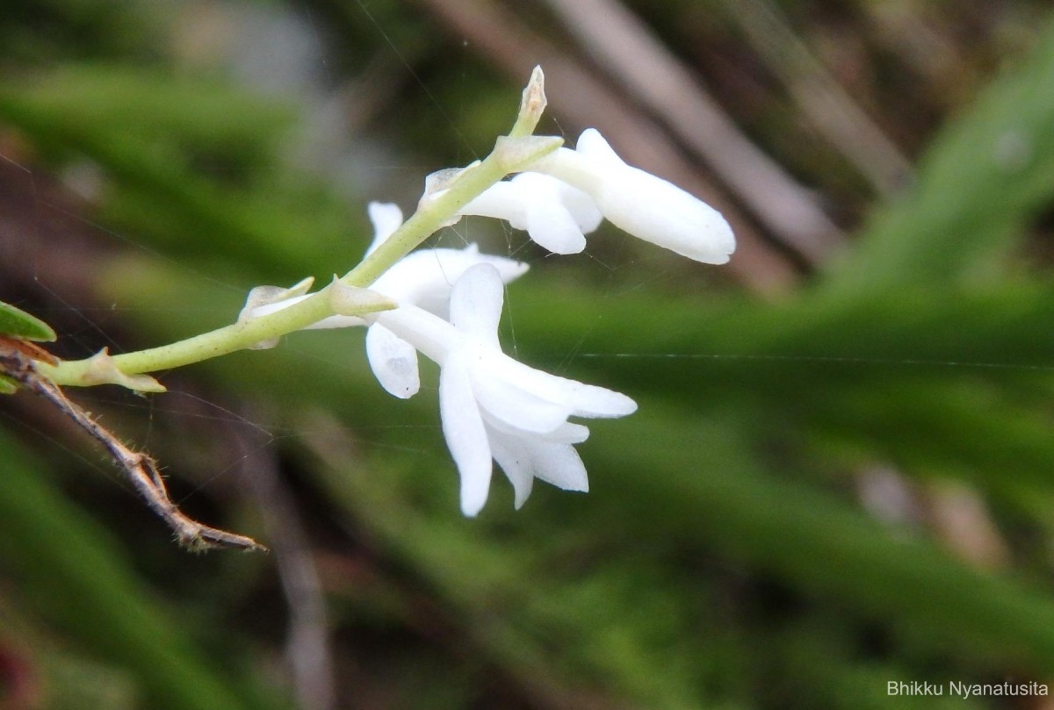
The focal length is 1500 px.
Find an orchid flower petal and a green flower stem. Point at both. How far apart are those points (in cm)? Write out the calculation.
Orchid flower petal: at (465, 434), depth ≈ 4.2 cm
Green flower stem: at (357, 277), depth ≈ 4.3 cm
Gap across the image ≈ 0.5 cm
Depth gap = 4.3 − 4.2 = 0.1 cm
Straight-line distance = √(gap across the image² + depth gap²) = √(0.5² + 0.1²) = 0.5 cm
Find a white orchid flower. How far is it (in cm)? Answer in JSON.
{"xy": [399, 287], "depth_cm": 4.8}
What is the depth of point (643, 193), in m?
0.044
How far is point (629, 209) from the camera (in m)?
0.044
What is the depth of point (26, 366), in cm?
4.2
